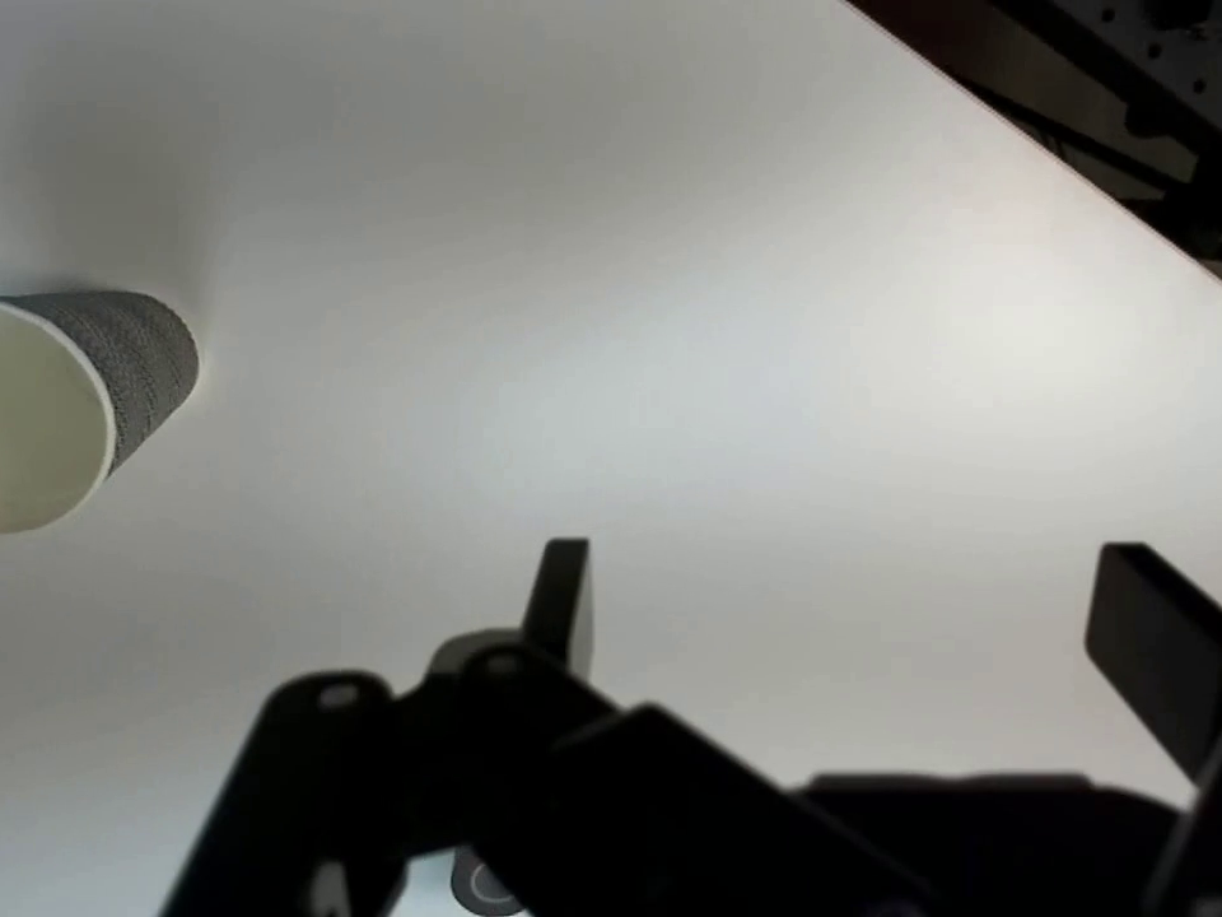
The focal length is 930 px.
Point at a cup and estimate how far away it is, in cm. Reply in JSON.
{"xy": [13, 386], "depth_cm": 40.9}
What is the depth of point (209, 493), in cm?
48.1
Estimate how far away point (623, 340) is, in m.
0.484
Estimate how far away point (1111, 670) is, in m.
0.154
